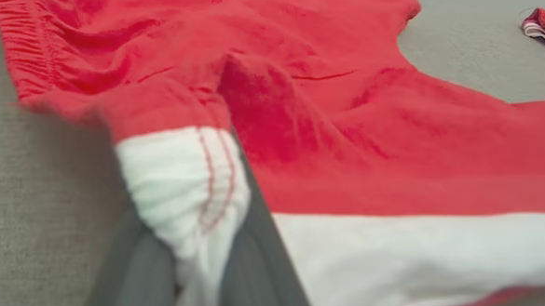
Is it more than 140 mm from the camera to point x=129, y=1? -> yes
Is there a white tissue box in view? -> no
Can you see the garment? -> yes
